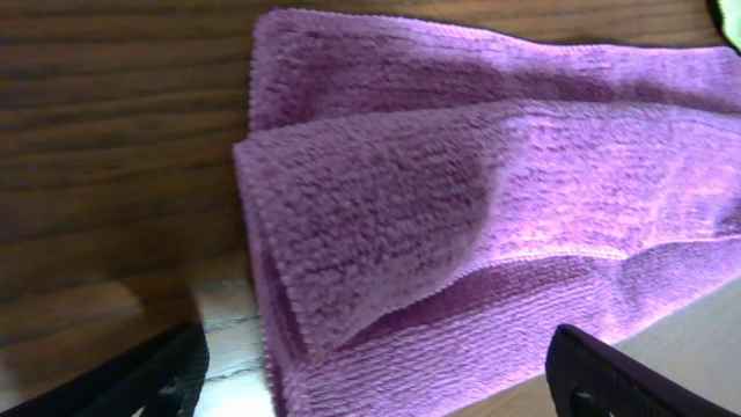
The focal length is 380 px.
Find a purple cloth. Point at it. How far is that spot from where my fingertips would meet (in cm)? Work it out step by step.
Where the fingertips would meet: pixel (369, 342), depth ≈ 9.5 cm
Purple cloth: pixel (490, 175), depth ≈ 10.2 cm
Ahead = object depth − fingertip depth = 10.2 − 9.5 = 0.7 cm
Right of the fingertips ≈ 3.3 cm
Down from the fingertips ≈ -4.3 cm
Distance = √(ahead² + right² + down²) = √(0.7² + 3.3² + (-4.3)²) = 5.5 cm
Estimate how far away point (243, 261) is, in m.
0.11
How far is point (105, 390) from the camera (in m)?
0.06
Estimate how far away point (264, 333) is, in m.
0.10
